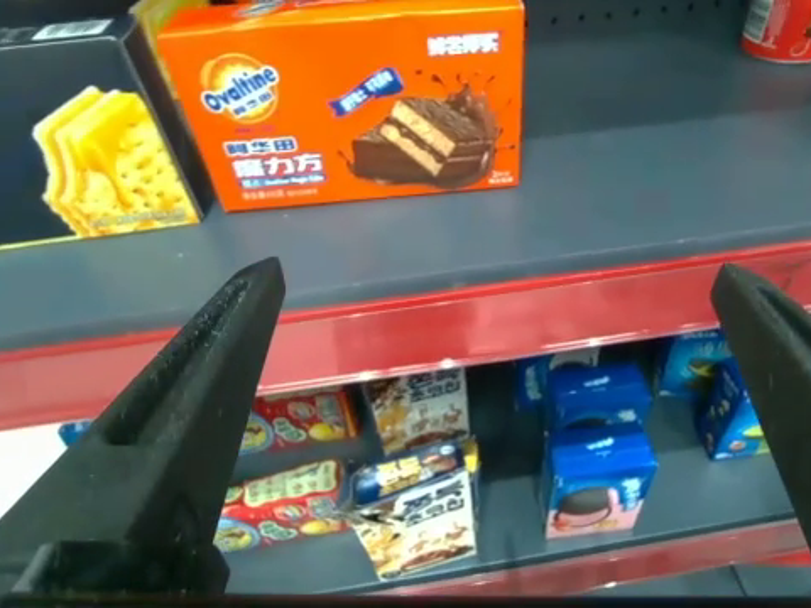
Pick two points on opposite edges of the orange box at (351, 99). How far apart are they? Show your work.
Real size ≈ 16.8 cm
Edge pixels: (184, 111), (521, 87)
Apparent size = √((521 − 184)² + (111 − 87)²) = 338 px
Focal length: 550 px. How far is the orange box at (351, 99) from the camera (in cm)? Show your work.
Distance from the camera = focal length × real size ÷ apparent size = 550 × 16.8 ÷ 338 = 27.3 cm
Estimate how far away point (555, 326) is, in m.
0.271
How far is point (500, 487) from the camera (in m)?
0.619
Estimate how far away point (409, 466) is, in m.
0.485
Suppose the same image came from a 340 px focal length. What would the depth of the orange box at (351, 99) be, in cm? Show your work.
Distance from the camera = focal length × real size ÷ apparent size = 340 × 16.8 ÷ 338 = 16.9 cm
